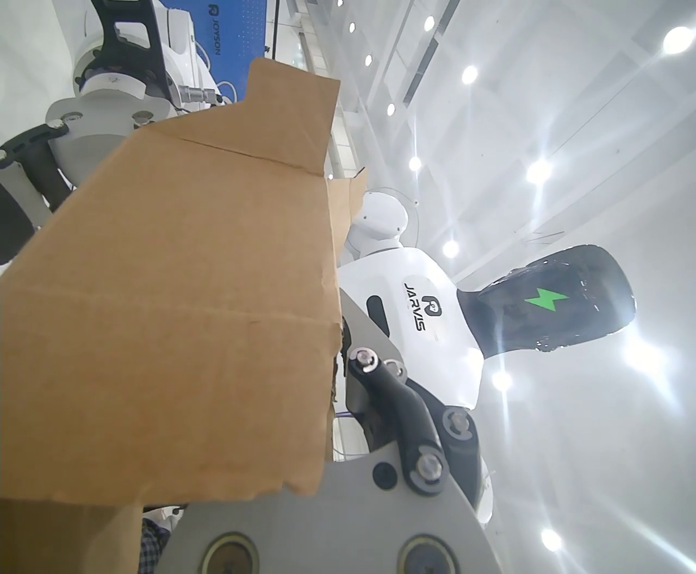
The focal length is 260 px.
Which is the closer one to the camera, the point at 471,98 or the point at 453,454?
the point at 453,454

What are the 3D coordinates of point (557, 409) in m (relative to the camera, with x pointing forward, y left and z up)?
(3.352, -3.056, -1.600)

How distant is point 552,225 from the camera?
363.8 centimetres

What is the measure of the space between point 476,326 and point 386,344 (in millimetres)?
442

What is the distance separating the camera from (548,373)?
3.394m

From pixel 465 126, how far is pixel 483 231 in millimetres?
1717

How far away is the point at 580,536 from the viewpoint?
284.2 centimetres

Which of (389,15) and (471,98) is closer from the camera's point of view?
(471,98)

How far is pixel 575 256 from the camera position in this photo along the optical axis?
0.400 m

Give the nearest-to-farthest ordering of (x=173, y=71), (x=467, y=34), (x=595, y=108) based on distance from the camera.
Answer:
(x=173, y=71), (x=595, y=108), (x=467, y=34)

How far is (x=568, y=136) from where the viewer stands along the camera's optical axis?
3158 millimetres

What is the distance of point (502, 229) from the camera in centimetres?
397.7

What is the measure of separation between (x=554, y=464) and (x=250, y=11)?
6.289m

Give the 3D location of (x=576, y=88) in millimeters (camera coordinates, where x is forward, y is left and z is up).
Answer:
(2851, -2987, 2488)

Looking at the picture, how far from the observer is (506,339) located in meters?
0.456

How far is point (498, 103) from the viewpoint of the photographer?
3.665m

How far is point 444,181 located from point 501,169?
0.921 m
